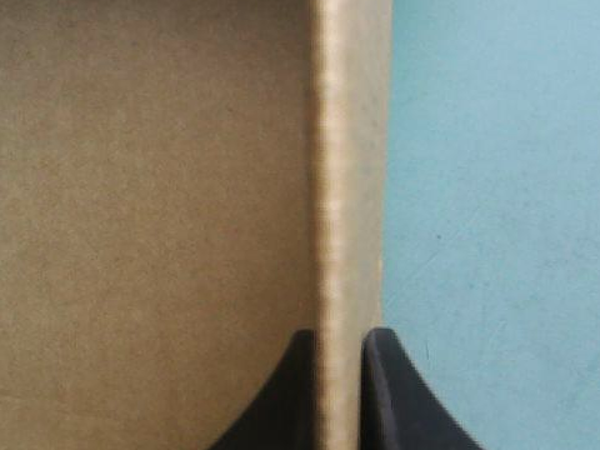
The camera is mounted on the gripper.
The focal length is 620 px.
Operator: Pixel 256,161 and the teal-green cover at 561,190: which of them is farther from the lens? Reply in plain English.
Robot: Looks like the teal-green cover at 561,190.
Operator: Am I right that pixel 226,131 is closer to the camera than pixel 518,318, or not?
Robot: Yes
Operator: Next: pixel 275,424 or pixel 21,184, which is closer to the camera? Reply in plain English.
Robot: Pixel 275,424 is in front.
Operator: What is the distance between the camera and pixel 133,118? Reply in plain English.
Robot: Close to 170 mm.
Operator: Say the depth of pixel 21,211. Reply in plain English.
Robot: 180 mm.
